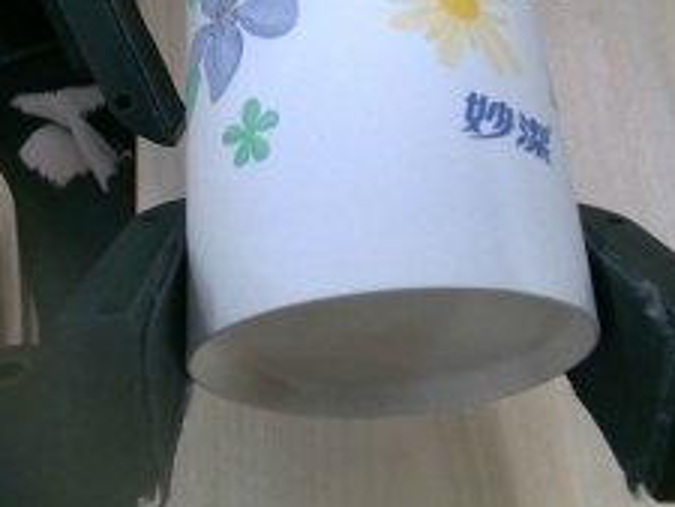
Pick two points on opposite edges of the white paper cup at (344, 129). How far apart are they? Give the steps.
Physical size ~ 4.2 cm
Edges: (190, 134), (555, 124)
Apparent size = sqrt((555 - 190)**2 + (134 - 124)**2) = 365 px
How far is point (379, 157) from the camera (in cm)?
6.3
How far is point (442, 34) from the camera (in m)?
0.068
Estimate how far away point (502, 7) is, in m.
0.074
